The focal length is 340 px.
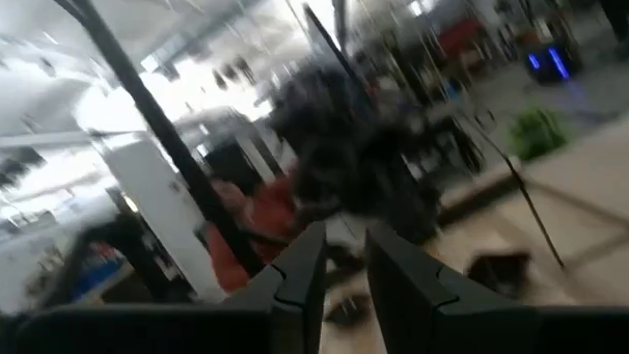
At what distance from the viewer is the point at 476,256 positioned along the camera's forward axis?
51.3 centimetres

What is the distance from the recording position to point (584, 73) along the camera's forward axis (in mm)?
3770

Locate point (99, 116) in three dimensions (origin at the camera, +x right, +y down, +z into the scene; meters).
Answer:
(-2.297, -0.642, 3.585)

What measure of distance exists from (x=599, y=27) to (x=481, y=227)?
4.676 metres

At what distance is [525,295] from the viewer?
440 millimetres

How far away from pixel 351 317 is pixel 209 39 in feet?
12.788

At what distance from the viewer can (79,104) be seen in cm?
344.7

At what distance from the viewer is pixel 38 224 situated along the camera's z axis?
351.0cm

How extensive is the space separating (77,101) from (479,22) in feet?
14.845

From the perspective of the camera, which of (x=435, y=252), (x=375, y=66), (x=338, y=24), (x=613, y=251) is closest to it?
(x=613, y=251)

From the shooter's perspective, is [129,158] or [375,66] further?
[129,158]

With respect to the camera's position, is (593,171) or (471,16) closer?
(593,171)

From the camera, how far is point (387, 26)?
13.118 feet

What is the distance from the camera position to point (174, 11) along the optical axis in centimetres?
319.5

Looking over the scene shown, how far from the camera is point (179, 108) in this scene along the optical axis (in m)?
3.999

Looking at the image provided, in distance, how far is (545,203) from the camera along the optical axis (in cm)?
60.3

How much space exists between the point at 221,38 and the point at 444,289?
14.236ft

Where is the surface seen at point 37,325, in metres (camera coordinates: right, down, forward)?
(-0.030, 0.016, 0.036)

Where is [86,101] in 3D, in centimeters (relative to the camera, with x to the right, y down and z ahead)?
(-233.7, -77.7, 344.4)

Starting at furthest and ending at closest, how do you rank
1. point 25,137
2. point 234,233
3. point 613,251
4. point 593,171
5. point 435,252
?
point 25,137, point 234,233, point 435,252, point 613,251, point 593,171

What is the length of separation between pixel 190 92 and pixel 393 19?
100.54 inches

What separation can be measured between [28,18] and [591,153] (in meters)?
3.386

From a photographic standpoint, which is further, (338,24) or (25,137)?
(338,24)
